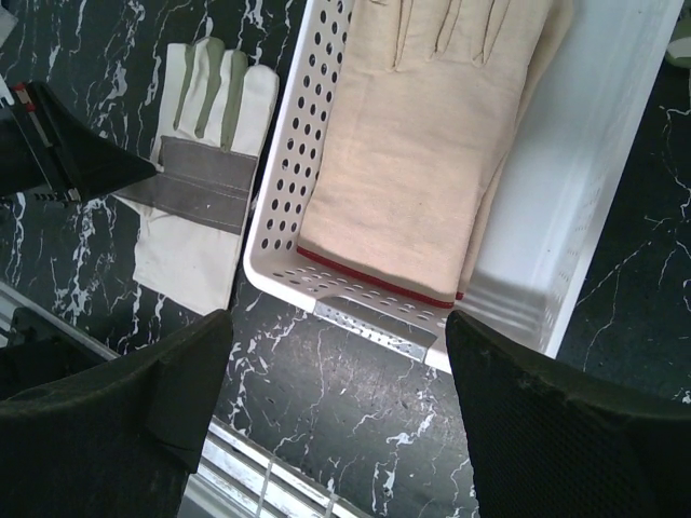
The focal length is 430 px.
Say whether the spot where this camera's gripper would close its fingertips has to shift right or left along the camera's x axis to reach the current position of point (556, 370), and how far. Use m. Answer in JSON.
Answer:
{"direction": "right", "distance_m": 0.047}

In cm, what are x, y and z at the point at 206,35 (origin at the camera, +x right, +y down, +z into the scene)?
(-13.9, -22.8, 41.9)

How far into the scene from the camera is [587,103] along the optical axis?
0.927 feet

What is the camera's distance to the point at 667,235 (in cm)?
27.1

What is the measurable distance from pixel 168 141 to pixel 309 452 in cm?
33.8

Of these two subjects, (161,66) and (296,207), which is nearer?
(296,207)

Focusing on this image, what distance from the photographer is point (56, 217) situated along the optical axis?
51.8 cm

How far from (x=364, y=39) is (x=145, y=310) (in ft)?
1.151

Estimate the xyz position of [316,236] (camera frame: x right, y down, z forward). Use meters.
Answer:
(-0.023, -0.021, 0.333)

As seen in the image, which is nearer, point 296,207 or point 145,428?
point 145,428

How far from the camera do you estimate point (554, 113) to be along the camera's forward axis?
0.291 metres

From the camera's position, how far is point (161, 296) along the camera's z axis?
449 millimetres

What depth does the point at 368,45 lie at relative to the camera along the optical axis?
0.312 m

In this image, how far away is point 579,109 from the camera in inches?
11.20

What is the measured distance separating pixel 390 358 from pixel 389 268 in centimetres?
8.6

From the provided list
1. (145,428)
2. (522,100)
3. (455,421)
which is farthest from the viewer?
(455,421)

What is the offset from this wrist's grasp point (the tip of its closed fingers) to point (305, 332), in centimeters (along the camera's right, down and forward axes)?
(-3.4, 4.2, 23.1)

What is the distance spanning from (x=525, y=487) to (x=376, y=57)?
0.300 metres

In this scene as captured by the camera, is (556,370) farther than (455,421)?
No

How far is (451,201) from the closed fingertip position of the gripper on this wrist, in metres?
0.165

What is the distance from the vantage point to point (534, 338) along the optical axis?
285 mm

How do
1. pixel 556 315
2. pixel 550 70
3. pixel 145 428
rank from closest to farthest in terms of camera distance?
pixel 145 428 → pixel 556 315 → pixel 550 70

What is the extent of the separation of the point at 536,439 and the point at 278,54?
1.287 ft

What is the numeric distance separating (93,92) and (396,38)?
0.379 meters

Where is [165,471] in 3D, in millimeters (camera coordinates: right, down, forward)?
(-40, 46, 94)

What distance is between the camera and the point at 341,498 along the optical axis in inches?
14.52

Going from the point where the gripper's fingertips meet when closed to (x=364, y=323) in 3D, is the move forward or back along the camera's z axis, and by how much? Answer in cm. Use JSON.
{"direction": "forward", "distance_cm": 11.9}
